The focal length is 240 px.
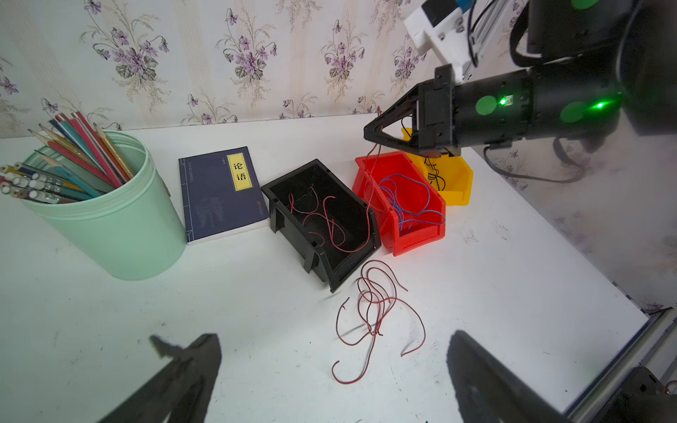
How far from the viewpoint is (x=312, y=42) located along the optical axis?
0.558 metres

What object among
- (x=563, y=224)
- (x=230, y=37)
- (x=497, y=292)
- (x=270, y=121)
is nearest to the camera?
(x=497, y=292)

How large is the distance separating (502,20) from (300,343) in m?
0.918

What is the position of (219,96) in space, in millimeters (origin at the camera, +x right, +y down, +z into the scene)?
(-265, -242, 550)

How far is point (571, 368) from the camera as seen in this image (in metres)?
0.380

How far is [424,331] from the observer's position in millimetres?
352

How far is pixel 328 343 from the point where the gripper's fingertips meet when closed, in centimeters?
26.5

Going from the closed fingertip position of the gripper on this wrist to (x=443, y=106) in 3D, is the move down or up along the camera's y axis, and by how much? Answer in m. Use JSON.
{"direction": "up", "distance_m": 0.132}

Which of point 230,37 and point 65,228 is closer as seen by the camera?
point 65,228

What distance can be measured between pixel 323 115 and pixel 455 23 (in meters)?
0.504

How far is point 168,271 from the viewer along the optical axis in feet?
1.122

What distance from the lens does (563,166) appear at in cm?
62.3

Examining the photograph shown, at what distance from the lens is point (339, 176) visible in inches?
20.95

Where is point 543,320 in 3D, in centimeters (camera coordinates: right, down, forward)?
(37.2, 18.7, 42.0)

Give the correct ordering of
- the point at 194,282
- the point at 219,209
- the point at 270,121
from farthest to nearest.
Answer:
the point at 270,121, the point at 219,209, the point at 194,282

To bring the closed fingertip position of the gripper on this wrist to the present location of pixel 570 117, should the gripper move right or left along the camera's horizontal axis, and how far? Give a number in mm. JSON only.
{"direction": "right", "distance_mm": 178}

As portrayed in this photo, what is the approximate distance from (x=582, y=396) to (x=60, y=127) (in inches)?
29.38

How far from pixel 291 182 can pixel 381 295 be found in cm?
22.8

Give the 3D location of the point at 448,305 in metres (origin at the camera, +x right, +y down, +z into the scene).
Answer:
(0.193, 0.153, 0.401)

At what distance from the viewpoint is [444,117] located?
0.203m

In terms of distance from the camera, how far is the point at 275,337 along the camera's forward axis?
32.0 cm

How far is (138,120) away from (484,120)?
2.101 feet

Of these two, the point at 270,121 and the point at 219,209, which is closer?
the point at 219,209

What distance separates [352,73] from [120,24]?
1.603ft

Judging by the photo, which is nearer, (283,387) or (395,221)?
(283,387)

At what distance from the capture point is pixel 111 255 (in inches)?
10.94

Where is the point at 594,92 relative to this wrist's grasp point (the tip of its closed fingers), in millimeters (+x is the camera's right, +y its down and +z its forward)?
(184, -127, 72)
